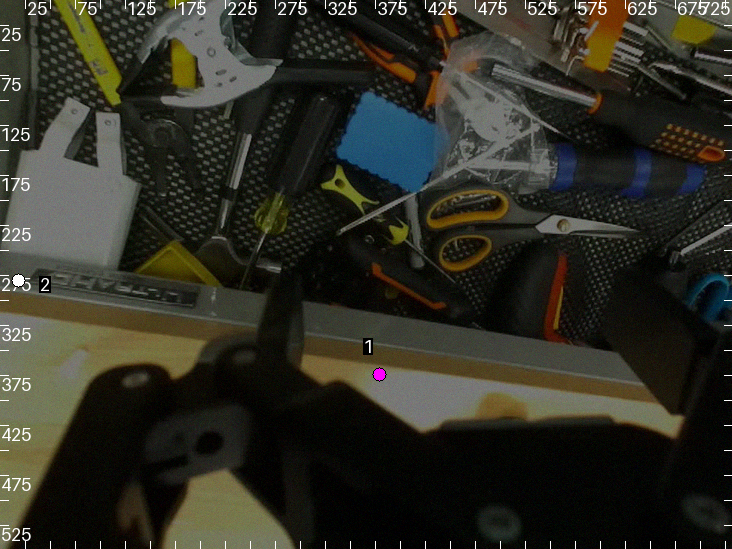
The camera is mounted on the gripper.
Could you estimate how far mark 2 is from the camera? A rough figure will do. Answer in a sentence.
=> I'd say 13 inches.
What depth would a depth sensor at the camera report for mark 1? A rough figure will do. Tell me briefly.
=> About 15 inches.
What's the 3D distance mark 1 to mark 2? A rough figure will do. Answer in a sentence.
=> I'd say 9 inches.
